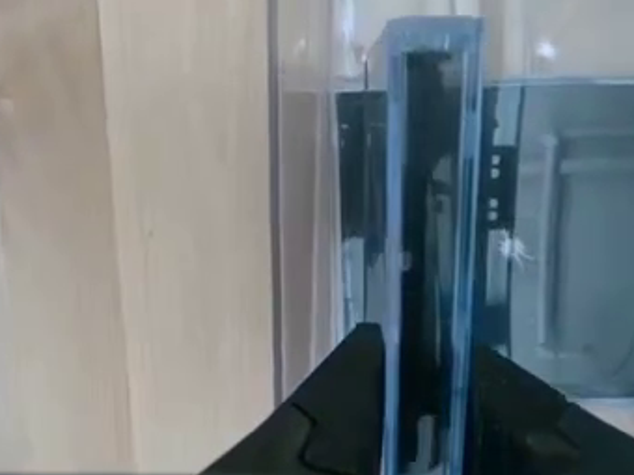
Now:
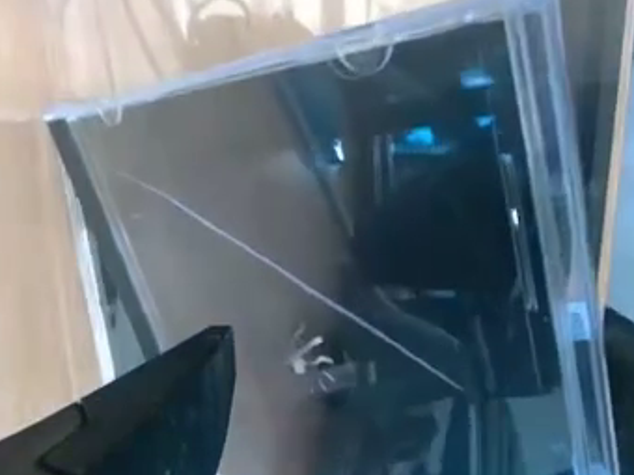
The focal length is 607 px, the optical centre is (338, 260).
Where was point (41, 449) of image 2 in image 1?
on the gripper
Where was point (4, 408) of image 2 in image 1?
[251, 346]
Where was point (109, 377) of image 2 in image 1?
[338, 330]
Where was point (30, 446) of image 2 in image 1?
on the gripper
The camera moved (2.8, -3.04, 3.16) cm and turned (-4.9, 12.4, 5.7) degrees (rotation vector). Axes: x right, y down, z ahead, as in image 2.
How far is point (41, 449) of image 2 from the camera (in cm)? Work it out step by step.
In image 1: it moves with the camera, so can't triangulate
Depth ~ 6.3 cm
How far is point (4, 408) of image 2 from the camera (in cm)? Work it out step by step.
In image 1: (251, 346)
Lens distortion: small
Without the rotation = (251, 346) rotated by (4.9, -12.4, -5.7) degrees = (119, 312)
Parallax in x = 119 - 4 = 115 px
Pixels from centre = 119 - 338 = -219 px
Depth = (focal length * move right - pixels from centre * move ahead) / parallax = (607 * 2.8 - (-219) * 3.16) / 115 = (1699.6 - (-692.04)) / 115 = 2391.64 / 115 = 20.8 cm
